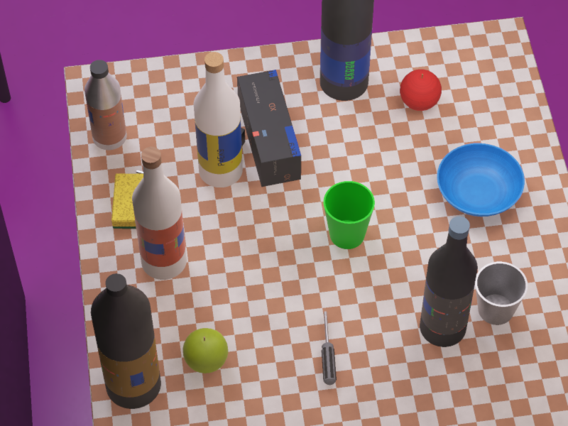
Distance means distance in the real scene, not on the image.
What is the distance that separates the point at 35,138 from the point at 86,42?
0.312 metres

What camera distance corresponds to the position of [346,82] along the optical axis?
280.8cm

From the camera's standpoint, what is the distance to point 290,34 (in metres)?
3.968

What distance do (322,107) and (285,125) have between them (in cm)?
13.5

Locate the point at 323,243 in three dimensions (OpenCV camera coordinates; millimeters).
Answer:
(66, 51, 2686)

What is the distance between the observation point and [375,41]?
2928 millimetres

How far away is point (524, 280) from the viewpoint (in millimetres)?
2553

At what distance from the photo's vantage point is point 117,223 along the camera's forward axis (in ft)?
8.817

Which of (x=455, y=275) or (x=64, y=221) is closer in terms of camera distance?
(x=455, y=275)

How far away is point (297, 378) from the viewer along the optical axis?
8.348 feet

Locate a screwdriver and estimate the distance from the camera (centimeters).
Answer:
(328, 358), 254.2 centimeters

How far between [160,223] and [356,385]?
1.323 ft

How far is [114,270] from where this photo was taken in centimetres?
265.6

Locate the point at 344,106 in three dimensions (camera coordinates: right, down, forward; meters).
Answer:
(0.108, -0.190, 2.846)

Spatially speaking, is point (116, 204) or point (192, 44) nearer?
point (116, 204)

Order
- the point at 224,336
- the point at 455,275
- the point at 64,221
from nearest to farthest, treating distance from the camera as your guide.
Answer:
the point at 455,275
the point at 224,336
the point at 64,221

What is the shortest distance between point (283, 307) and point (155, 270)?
8.58 inches

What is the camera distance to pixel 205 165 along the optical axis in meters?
2.707
